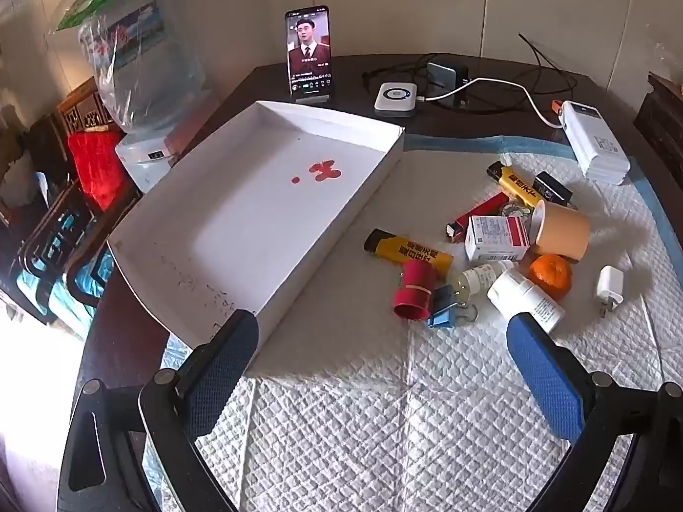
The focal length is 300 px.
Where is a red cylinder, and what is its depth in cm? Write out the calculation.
Position in the image: (414, 295)
Opposite edges: (409, 320), (419, 259)
Size in the image = √((419 − 409)² + (320 − 259)²) = 62 px
Actual size ≈ 4.9 cm
Distance from the camera = focal length × actual size / size in the image = 300 × 4.9 / 62 = 23.7 cm
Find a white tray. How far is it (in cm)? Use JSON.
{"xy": [227, 235], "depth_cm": 29.3}
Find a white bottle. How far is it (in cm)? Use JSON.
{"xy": [476, 279], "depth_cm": 23.1}
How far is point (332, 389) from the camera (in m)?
0.20
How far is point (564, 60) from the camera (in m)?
0.57
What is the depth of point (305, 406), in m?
0.19
